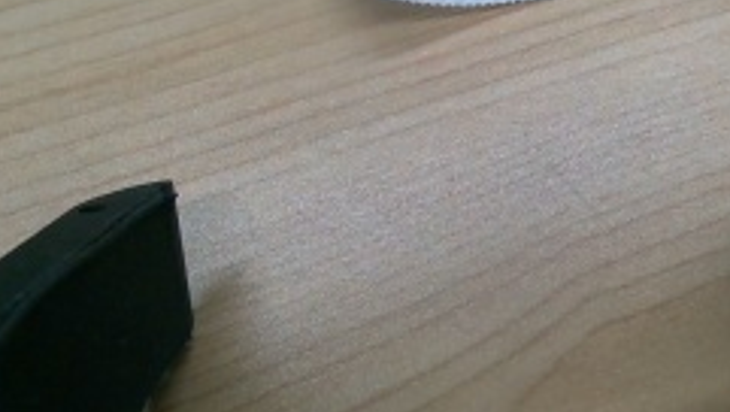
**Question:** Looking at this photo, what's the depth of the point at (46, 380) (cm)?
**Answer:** Roughly 6.5 cm

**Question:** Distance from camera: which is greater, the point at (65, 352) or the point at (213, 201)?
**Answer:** The point at (213, 201)

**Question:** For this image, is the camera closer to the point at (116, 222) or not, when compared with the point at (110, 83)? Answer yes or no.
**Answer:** Yes

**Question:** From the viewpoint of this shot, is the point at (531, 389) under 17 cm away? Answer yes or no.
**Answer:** Yes

